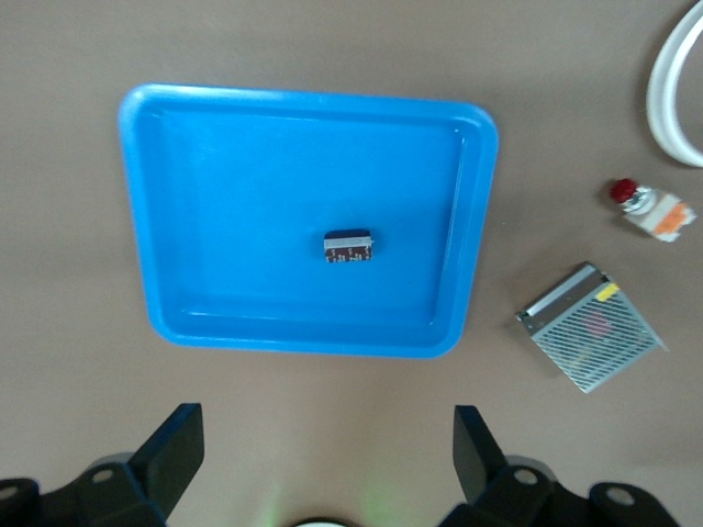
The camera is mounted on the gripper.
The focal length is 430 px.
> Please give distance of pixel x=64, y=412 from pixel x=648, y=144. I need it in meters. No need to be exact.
0.72 m
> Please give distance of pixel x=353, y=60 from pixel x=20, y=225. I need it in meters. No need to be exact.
0.37 m
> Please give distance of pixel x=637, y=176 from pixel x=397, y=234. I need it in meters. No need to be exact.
0.25 m
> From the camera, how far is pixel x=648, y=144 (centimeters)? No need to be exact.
41 cm
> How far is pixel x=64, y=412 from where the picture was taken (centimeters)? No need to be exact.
53 cm
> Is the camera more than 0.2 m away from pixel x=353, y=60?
yes
